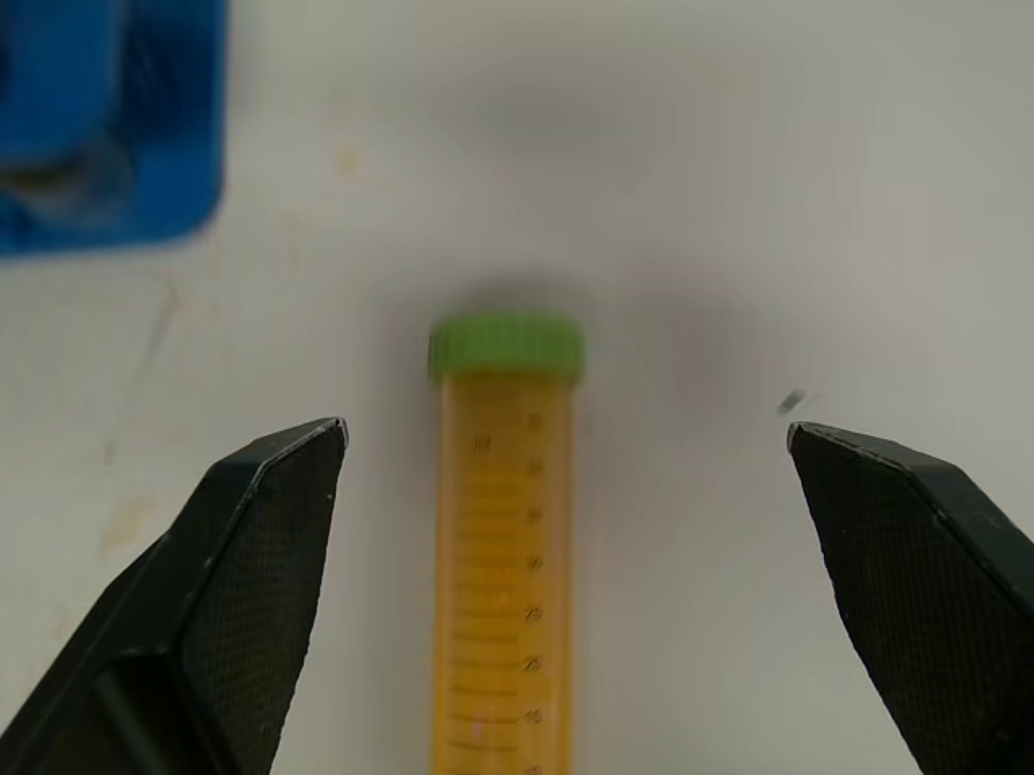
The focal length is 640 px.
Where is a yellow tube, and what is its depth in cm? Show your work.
Pixel: (504, 488)
Endpoints: (437, 557), (569, 559)
Size in pixels = √((569 − 437)² + (559 − 557)²) = 132 px
True size ≈ 3.1 cm
Depth = focal length × true size ÷ size in pixels = 640 × 3.1 ÷ 132 = 15.0 cm
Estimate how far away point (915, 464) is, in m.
0.075
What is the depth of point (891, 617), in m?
0.074
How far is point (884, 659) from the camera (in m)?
0.076
